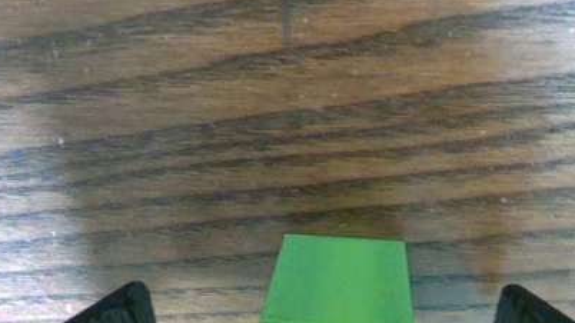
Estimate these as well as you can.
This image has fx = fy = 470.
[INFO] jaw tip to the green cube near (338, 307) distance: 0.02 m
